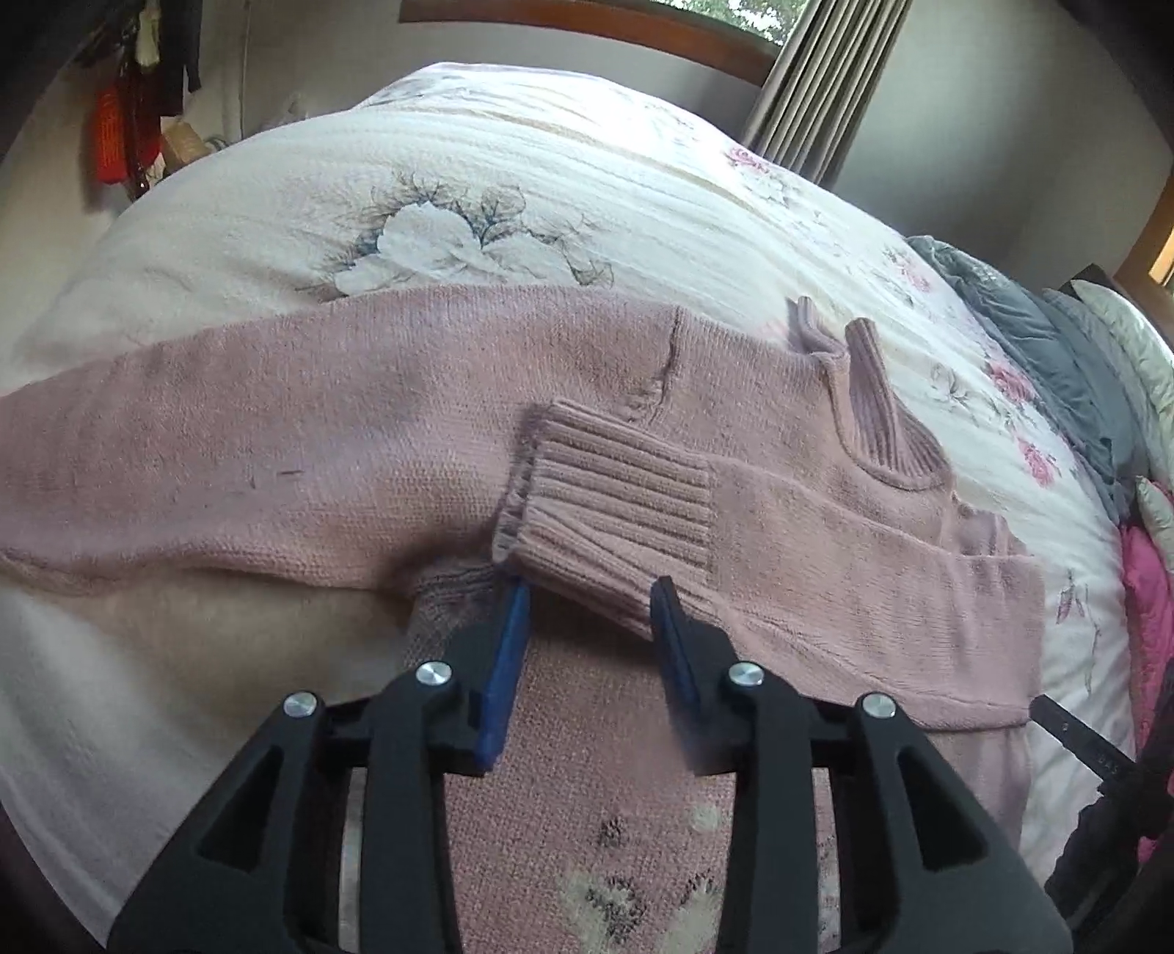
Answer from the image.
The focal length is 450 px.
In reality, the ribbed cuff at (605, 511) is 8.0 cm wide.
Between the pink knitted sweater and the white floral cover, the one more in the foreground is the pink knitted sweater.
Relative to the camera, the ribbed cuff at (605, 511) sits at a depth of 16.0 cm.
